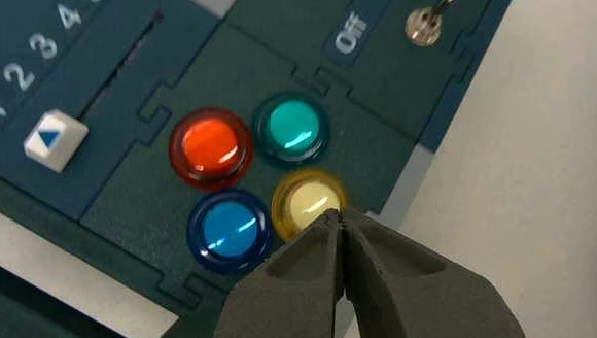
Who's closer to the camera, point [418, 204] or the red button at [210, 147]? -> The red button at [210, 147] is nearer the lens.
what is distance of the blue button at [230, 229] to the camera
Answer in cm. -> I'd estimate 16.9 cm.
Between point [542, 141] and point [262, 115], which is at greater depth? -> Point [542, 141] is the more distant one.
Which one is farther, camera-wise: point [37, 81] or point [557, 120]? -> Point [557, 120], it's more distant.
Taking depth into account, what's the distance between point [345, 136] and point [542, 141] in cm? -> Looks like 18.4 cm.
